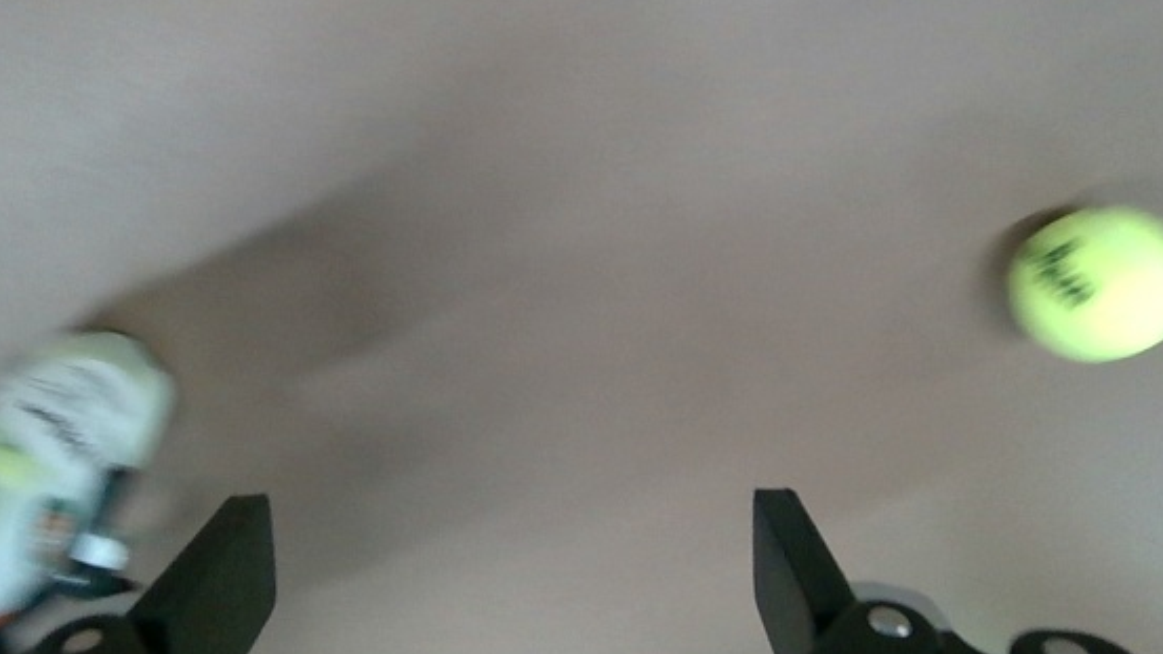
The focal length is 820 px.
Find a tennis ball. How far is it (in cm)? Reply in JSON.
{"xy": [1103, 280], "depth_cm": 35.1}
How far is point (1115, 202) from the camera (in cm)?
39.7
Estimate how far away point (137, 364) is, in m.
0.409
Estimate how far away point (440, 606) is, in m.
0.485
